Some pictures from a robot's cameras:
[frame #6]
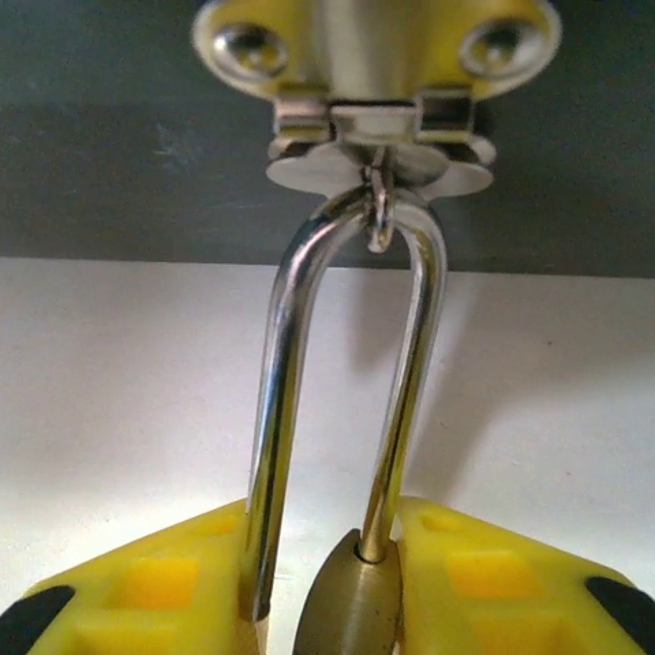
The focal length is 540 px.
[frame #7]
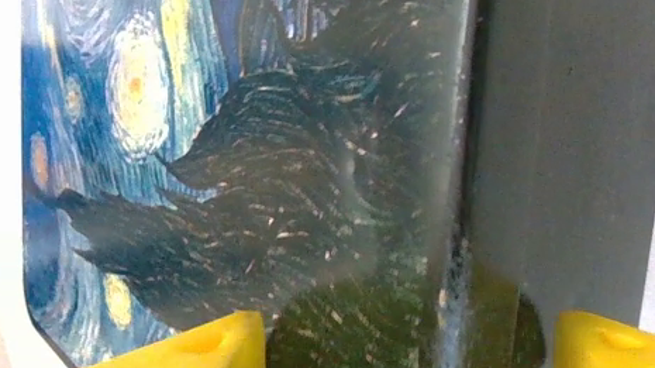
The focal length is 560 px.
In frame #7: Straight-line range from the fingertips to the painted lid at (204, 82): 0.059 metres.
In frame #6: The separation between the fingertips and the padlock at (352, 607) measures 0.017 metres.
